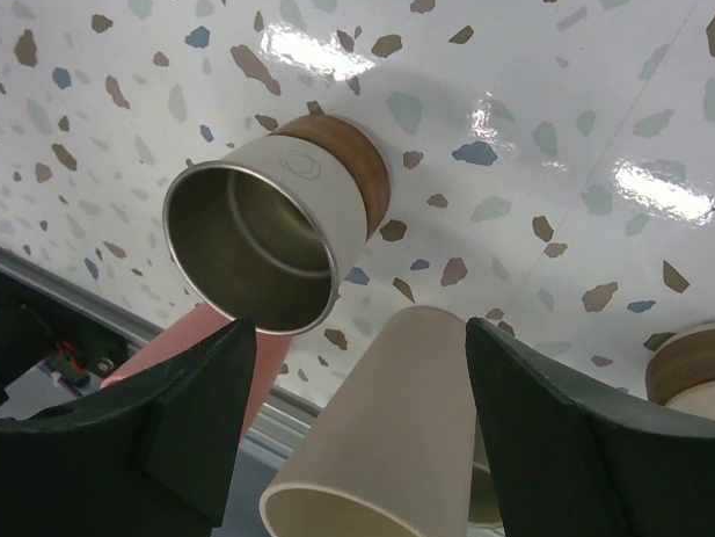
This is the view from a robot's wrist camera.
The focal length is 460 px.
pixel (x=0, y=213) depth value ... 0.380 metres
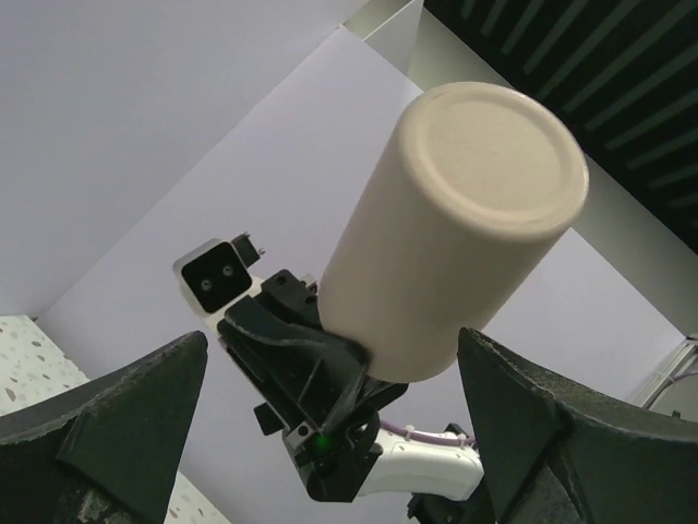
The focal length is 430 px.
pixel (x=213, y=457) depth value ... 0.874 metres
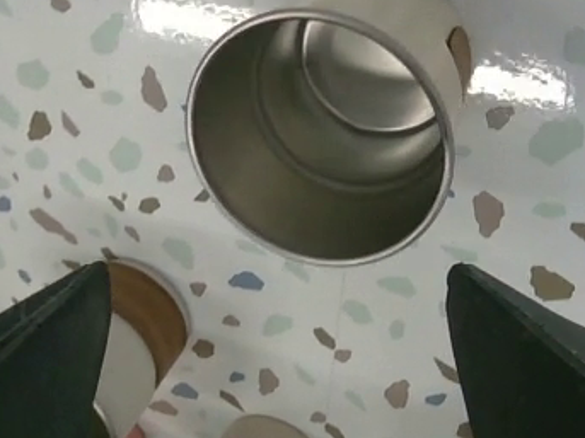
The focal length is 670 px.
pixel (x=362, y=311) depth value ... 0.319 metres
